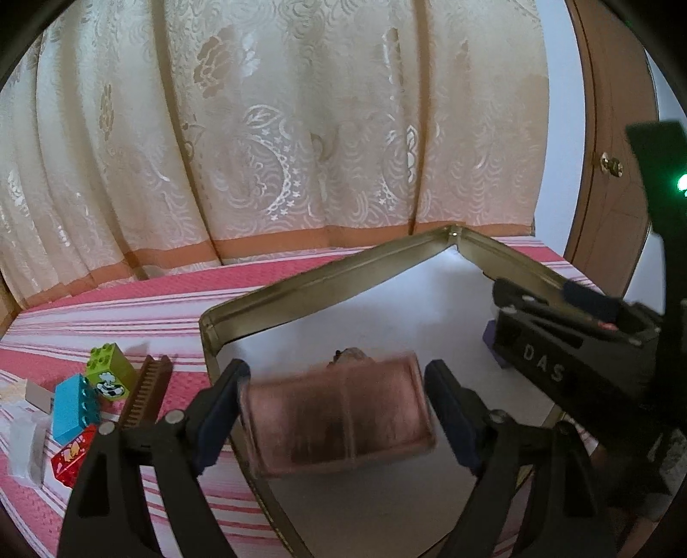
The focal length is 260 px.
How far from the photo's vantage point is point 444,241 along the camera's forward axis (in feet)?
0.944

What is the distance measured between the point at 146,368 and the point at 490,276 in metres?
0.358

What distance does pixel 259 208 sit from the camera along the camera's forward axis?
0.302 m

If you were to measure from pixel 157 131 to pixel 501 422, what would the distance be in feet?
1.220

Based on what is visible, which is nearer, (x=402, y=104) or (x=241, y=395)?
(x=241, y=395)

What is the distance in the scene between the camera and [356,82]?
0.221 m

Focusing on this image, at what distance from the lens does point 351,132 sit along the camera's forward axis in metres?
0.264

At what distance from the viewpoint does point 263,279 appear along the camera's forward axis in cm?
30.0

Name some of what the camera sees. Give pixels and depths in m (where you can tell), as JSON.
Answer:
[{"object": "shallow gold-walled tin tray", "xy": [326, 275], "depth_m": 0.219}, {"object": "pink rectangular case", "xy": [339, 412], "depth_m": 0.089}, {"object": "red block", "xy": [73, 455]}, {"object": "green block", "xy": [110, 376]}, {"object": "dark comb", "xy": [144, 393], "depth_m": 0.152}, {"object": "blue block", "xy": [73, 408]}]

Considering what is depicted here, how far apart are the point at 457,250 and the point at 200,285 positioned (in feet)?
1.045

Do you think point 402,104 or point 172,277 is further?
point 172,277

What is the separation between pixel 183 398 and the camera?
0.549 feet

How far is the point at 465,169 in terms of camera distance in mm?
291

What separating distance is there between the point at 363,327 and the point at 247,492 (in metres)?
0.153

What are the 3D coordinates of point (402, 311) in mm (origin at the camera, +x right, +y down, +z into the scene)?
(60, 16, 228)

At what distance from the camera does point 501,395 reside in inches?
5.92

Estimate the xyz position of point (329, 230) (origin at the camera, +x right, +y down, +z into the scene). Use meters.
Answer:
(-0.008, -0.083, 0.341)

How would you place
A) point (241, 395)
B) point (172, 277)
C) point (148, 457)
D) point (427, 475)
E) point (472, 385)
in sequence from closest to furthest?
point (148, 457) → point (241, 395) → point (427, 475) → point (472, 385) → point (172, 277)
